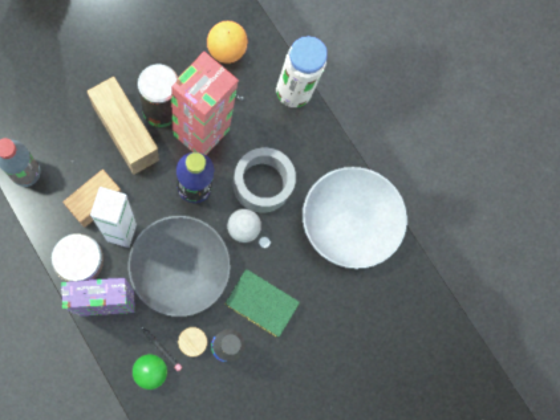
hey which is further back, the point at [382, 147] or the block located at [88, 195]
The point at [382, 147]
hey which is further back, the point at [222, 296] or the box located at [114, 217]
The point at [222, 296]
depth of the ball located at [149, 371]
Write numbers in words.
One hundred three centimetres
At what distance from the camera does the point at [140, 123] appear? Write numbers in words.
One hundred eleven centimetres
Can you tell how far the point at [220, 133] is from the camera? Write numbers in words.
One hundred sixteen centimetres
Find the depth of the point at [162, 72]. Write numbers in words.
One hundred eight centimetres
